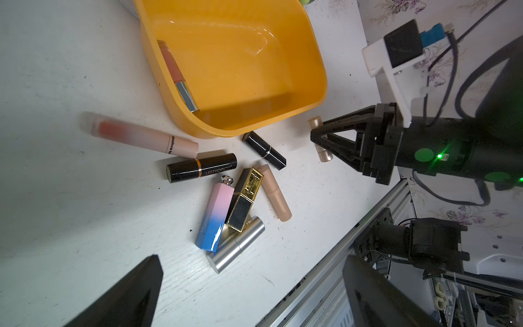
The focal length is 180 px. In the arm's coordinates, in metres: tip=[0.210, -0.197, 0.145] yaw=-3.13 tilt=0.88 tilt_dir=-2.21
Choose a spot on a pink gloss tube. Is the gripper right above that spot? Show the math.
Pink gloss tube: pixel (108, 128)
Going straight down, the gripper lands at: (185, 230)
Offset right in the picture ≈ -0.077 m
Offset up in the picture ≈ 0.090 m
Picture right, in the arm's axes = (cos(yaw), sin(yaw)) = (cos(-3.13), sin(-3.13)) = (-1.000, -0.012)
Picture up, in the arm's axes = (-sin(yaw), cos(yaw)) = (0.012, -1.000)
Move = offset right × picture right + offset up × picture up = -0.077 × (-1.000, -0.012) + 0.090 × (0.012, -1.000) = (0.078, -0.089) m
Target = tip + move = (0.210, -0.197) + (0.078, -0.089) = (0.288, -0.286) m
Length of the move = √(0.078² + (-0.089)²) = 0.118 m
Lined up (within 0.02 m)? 0.118 ≥ 0.02, so no
